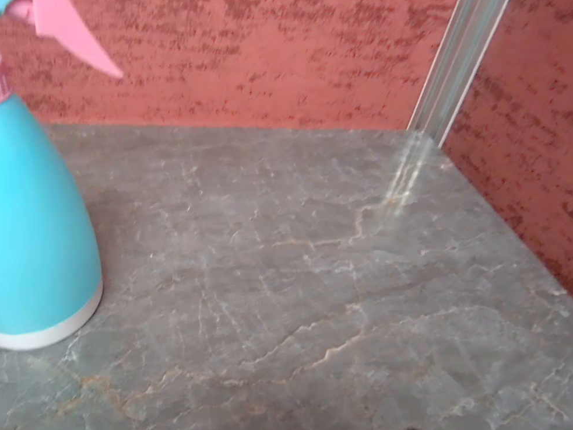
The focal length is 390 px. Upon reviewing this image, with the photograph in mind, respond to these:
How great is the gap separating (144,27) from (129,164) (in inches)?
5.49

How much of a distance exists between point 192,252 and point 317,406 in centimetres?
13.8

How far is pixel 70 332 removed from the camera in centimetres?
22.2

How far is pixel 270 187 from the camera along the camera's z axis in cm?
38.3

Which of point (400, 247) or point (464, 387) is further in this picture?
point (400, 247)

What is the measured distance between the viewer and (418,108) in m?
0.536

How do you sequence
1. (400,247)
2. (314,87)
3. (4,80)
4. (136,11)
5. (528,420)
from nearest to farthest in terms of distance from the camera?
(4,80) → (528,420) → (400,247) → (136,11) → (314,87)

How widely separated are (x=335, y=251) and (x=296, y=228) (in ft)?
0.123

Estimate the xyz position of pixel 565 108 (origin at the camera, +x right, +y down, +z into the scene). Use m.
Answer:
(0.233, -0.083, 0.394)

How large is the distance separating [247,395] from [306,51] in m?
0.361

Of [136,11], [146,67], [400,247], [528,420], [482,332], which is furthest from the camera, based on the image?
[146,67]

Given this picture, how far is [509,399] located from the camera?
264 millimetres

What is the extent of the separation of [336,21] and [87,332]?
387 mm

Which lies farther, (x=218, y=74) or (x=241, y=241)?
(x=218, y=74)

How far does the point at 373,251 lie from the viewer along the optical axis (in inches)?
13.51

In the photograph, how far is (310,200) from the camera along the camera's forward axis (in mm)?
379

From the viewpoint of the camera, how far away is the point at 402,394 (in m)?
0.249

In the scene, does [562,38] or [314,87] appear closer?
[562,38]

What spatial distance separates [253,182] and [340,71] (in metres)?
0.186

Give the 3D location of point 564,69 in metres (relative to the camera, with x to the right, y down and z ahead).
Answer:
(0.232, -0.115, 0.396)

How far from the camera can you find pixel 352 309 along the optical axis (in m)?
0.291

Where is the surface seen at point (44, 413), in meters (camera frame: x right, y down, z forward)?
(-0.131, 0.101, 0.188)

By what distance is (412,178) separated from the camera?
44.1 cm
